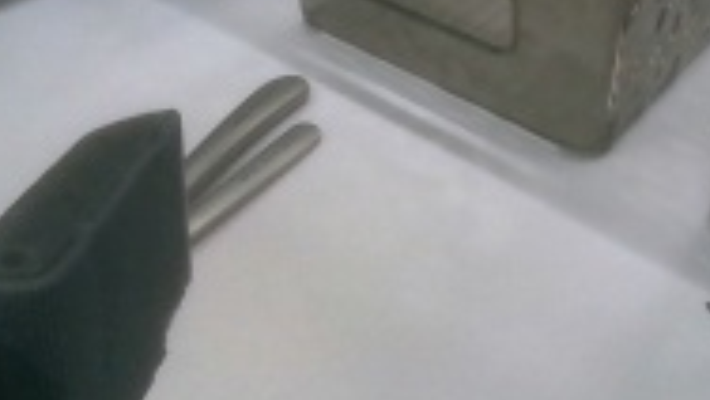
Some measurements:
Need depth of pixel (35,375) from the camera.
[A] 0.039 metres
[B] 0.109 metres
[C] 0.182 metres
[D] 0.065 metres
-> D
Let me know the depth of pixel (198,330).
[A] 0.143 metres
[B] 0.249 metres
-> B
Camera distance of pixel (530,179)?
[A] 0.280 metres
[B] 0.135 metres
-> A
